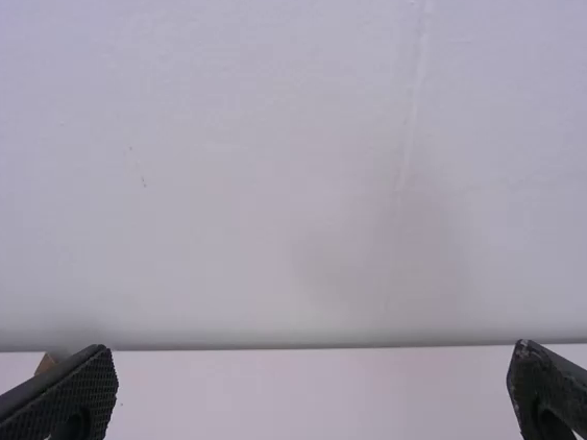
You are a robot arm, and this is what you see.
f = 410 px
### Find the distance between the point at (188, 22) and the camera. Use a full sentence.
The estimated depth of the point at (188, 22) from the camera is 25.6 cm.

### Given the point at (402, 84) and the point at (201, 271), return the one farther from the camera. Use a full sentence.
Comparing the point at (201, 271) and the point at (402, 84), the more distant object is the point at (201, 271).

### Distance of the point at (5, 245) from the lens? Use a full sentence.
The camera is separated from the point at (5, 245) by 38.1 cm.

